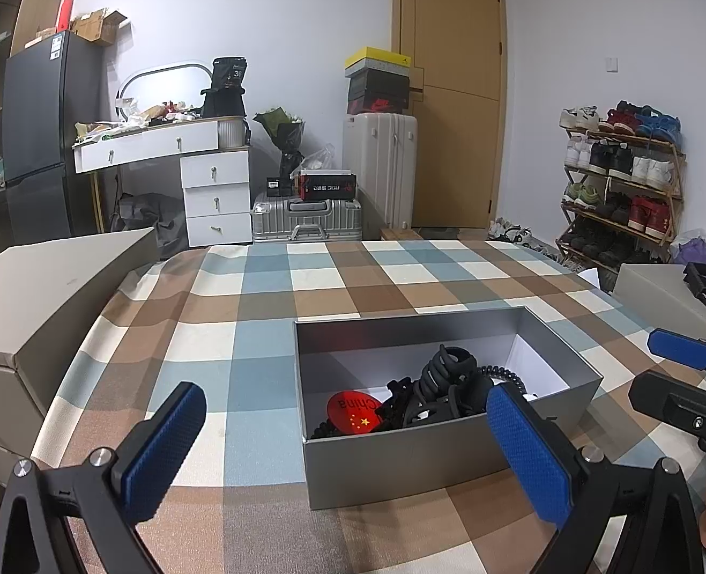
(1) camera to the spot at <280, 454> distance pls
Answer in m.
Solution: 0.18 m
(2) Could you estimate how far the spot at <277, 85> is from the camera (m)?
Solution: 1.64 m
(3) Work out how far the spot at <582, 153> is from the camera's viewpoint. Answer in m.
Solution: 1.21 m
